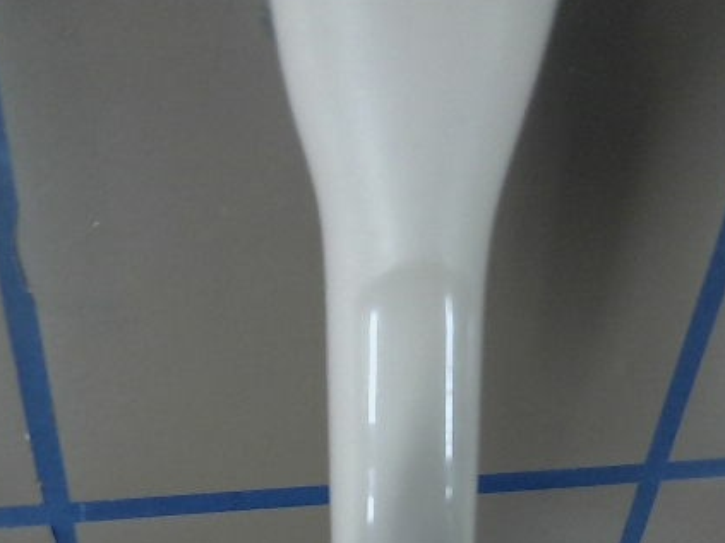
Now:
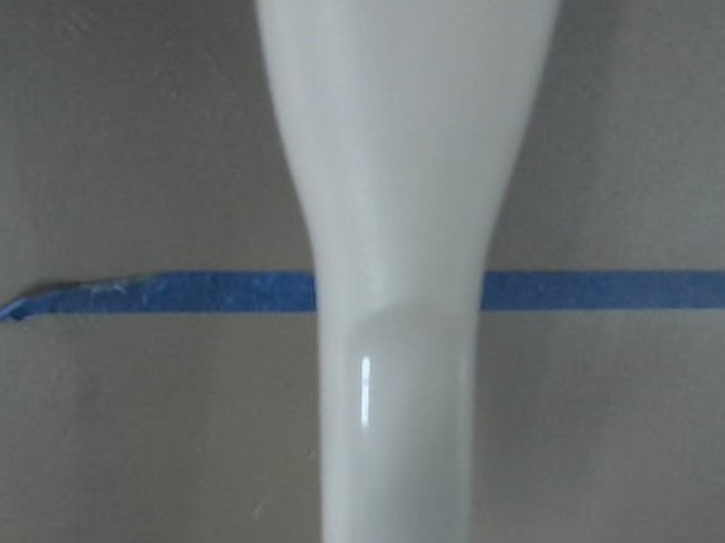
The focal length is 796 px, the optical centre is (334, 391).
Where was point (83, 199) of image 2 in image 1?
out of view
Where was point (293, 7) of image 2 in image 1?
moved
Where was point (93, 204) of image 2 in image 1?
out of view
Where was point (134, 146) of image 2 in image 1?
out of view
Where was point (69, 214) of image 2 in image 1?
out of view
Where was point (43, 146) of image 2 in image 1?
out of view
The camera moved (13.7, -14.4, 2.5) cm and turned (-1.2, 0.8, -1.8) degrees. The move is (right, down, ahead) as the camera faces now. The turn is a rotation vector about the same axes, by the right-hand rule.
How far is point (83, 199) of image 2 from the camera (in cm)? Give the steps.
Match in image 1: out of view, so can't triangulate
Estimated depth: about 15.5 cm
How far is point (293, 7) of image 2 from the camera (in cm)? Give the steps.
Match in image 1: it moved, so can't triangulate
Estimated depth: about 9.4 cm
